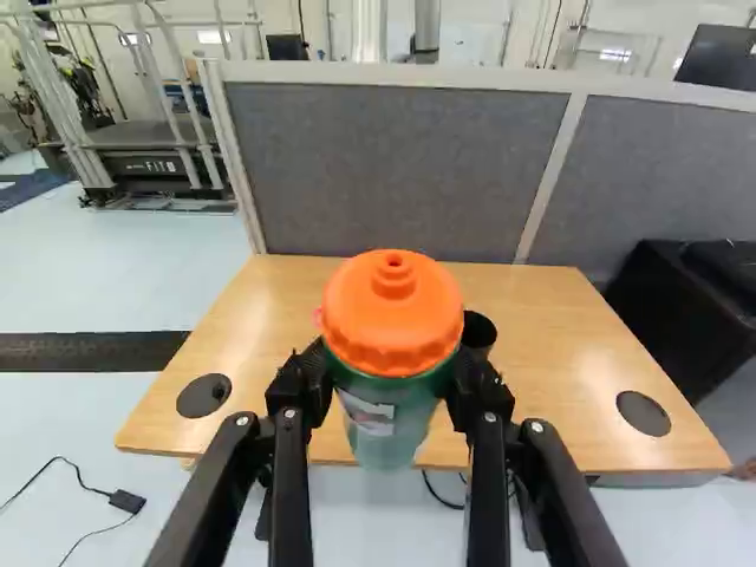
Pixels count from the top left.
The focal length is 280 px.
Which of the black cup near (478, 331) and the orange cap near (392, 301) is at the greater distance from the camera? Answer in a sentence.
Seen from the camera, of the black cup near (478, 331) and the orange cap near (392, 301) the further one is the black cup.

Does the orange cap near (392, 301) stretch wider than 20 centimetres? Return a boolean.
False

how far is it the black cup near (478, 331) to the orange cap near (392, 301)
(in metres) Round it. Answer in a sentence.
The distance separating the black cup near (478, 331) and the orange cap near (392, 301) is roughly 0.41 metres.

